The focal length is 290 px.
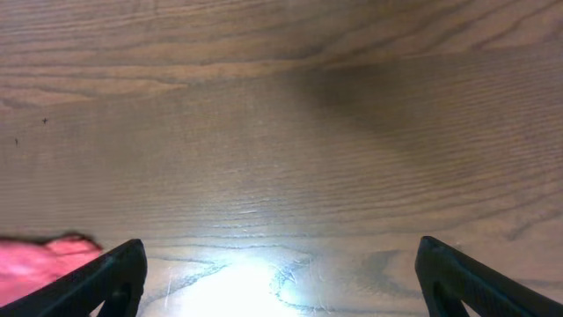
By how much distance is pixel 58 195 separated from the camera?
294mm

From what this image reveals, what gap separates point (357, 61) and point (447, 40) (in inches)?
3.46

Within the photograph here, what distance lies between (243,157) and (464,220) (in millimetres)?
215

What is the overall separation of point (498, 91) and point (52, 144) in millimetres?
450

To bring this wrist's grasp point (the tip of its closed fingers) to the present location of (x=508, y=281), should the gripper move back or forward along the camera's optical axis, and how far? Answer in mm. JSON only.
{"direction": "back", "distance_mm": 30}

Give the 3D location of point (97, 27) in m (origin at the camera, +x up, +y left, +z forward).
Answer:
(0.140, 0.196, 0.305)

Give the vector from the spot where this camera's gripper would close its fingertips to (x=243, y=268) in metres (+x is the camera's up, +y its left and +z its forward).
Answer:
(-0.071, 0.034, 0.178)

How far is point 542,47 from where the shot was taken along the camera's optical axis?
0.870 ft

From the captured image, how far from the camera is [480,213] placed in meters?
0.259

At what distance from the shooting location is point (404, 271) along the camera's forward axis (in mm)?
261

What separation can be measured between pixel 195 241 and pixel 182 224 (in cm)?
2.1

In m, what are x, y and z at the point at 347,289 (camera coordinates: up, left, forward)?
(-0.122, -0.063, 0.264)

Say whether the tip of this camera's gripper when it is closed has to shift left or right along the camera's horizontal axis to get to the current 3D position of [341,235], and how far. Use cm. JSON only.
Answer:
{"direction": "right", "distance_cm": 5.9}

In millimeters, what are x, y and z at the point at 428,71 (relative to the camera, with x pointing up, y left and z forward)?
(82, -144, 272)

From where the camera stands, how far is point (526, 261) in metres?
0.252

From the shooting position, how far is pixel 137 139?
0.956 ft

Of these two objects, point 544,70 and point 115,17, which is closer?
point 544,70

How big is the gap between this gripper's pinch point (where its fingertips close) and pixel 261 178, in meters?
0.184

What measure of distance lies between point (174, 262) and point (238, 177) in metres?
0.105

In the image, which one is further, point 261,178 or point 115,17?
point 115,17

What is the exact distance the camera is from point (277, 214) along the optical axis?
274mm

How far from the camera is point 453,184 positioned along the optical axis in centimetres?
26.3

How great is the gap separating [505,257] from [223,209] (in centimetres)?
26.2

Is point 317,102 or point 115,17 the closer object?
point 317,102

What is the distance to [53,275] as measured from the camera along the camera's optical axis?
28.8 cm
